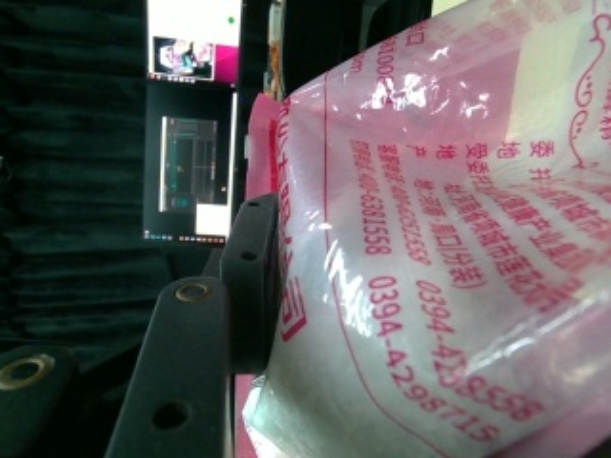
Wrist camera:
the camera and point 105,289 more than 4 m apart?
=> No
Where along the depth axis is point 100,92, counting from the camera? In meters, please. No need to be exact.
=> About 1.9 m from the camera.
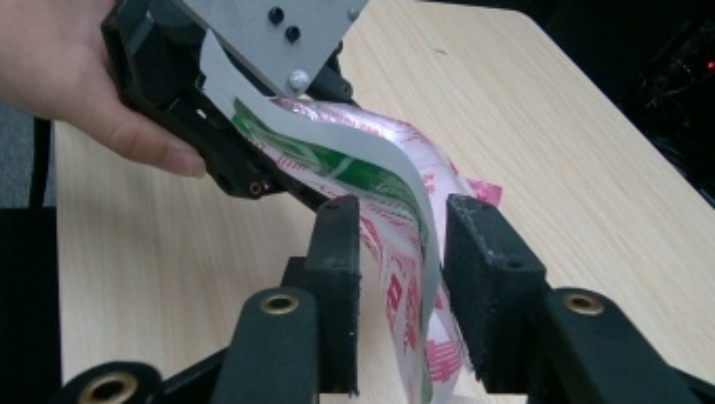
the camera and point 148,274 more than 0.11 m apart?
=> Yes
Where along the depth axis is point 634,68, counting from the camera? In meters, please. No need to be exact.
=> About 1.5 m from the camera.
